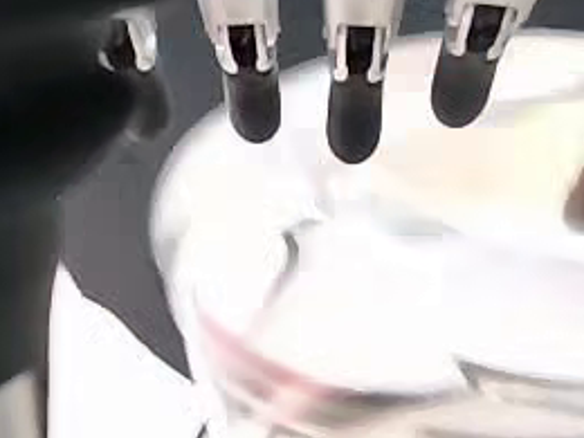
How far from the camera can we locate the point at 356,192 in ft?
0.771

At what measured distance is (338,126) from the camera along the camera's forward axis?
16.7cm

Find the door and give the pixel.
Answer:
[546,293]

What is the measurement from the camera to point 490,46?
0.141 meters

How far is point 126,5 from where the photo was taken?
0.059 m

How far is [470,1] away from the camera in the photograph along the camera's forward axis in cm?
13.0

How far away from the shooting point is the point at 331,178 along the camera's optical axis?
0.766 feet

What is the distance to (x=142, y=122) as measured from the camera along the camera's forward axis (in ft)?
0.512

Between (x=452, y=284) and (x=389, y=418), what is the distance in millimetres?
53

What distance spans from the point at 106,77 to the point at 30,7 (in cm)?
1.1

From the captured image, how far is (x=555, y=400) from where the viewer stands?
0.235 meters

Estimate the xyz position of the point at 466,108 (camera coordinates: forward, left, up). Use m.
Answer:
(0.160, -0.038, 0.023)

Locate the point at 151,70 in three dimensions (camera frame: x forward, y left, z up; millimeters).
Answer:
(163, 32, 33)
